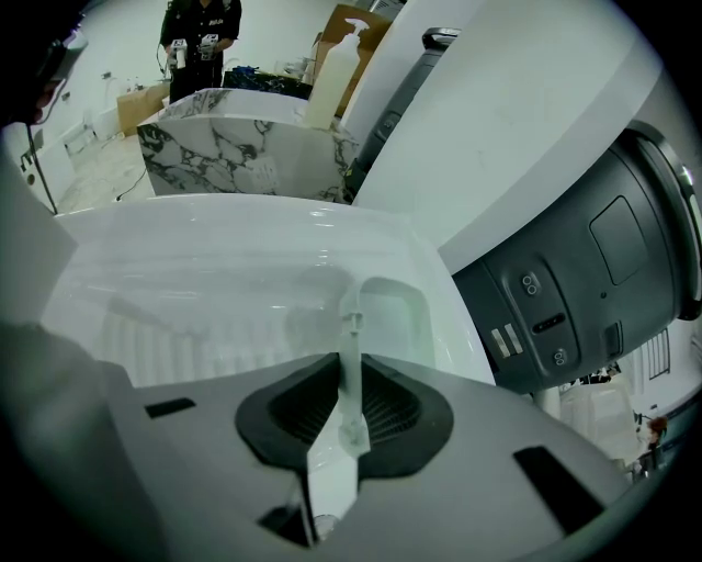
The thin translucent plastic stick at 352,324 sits 108 millimeters from the camera.
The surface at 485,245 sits 262 millimeters from the camera.
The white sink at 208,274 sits 101 millimeters from the camera.
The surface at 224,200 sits 117 millimeters from the camera.
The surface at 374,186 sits 287 millimeters from the camera.
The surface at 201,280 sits 97 millimeters from the camera.
